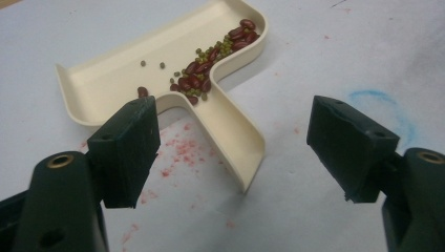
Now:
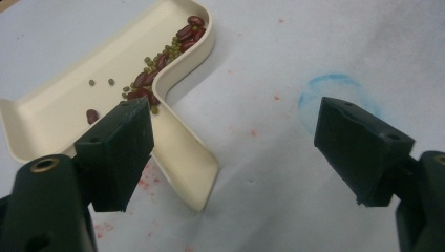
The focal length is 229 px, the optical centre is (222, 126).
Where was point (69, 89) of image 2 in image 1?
[120, 66]
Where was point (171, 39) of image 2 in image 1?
[223, 36]
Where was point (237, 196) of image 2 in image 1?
[278, 184]
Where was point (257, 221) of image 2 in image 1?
[296, 207]
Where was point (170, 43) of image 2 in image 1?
[222, 40]
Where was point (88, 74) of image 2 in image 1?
[140, 55]
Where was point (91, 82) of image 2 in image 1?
[143, 63]
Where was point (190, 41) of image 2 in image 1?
[241, 41]
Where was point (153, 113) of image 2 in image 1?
[203, 100]
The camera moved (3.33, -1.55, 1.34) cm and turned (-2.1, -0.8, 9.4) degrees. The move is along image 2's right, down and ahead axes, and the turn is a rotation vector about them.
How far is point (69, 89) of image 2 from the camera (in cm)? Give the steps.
Same point in image 1: (120, 66)
Lens distortion: small
With the camera's turn undone = (120, 66) rotated by (2.1, 0.8, -9.4) degrees = (114, 75)
Parallax in x = 114 − 69 = 45 px
Pixels from centre = 114 − 222 = -108 px
Depth = (focal length × move right − pixels from centre × move ahead) ÷ parallax = (229 × 3.33 − (-108) × 1.34) ÷ 45 = (762.57 − (-144.72)) ÷ 45 = 907.29 ÷ 45 = 20.2 cm
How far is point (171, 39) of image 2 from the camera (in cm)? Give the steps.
Same point in image 1: (223, 36)
Lens distortion: small
With the camera's turn undone = (223, 36) rotated by (2.1, 0.8, -9.4) degrees = (211, 27)
Parallax in x = 211 − 171 = 40 px
Pixels from centre = 211 − 222 = -11 px
Depth = (focal length × move right − pixels from centre × move ahead) ÷ parallax = (229 × 3.33 − (-11) × 1.34) ÷ 40 = (762.57 − (-14.74)) ÷ 40 = 777.31 ÷ 40 = 19.4 cm
